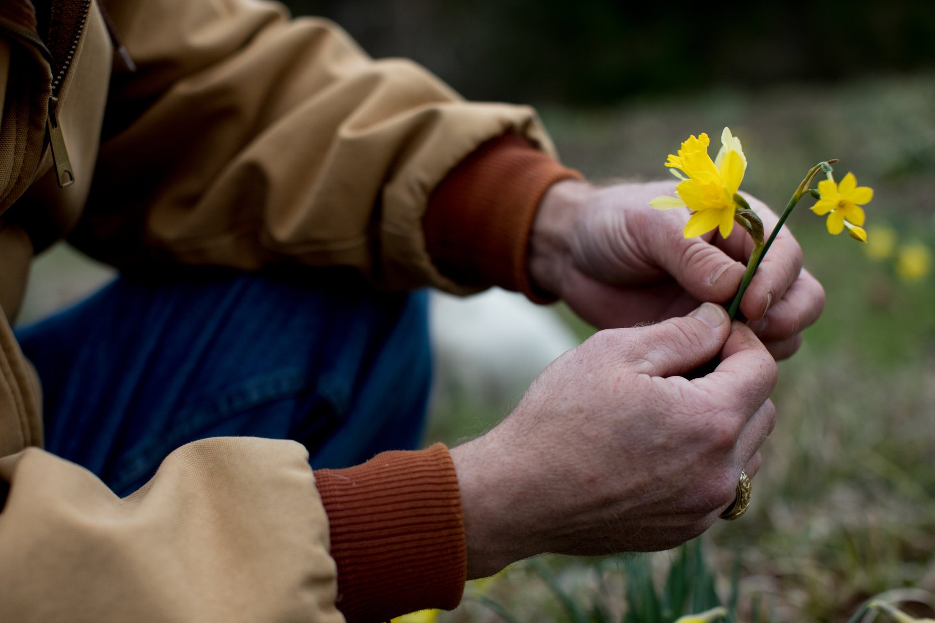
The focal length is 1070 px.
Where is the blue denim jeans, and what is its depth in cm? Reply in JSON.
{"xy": [229, 371], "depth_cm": 60.2}
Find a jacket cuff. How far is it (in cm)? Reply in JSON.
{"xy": [491, 214], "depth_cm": 65.1}
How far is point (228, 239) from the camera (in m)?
0.661
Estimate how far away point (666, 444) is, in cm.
46.1
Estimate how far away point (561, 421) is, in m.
0.469
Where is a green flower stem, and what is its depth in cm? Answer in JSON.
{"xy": [772, 235], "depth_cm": 48.7}
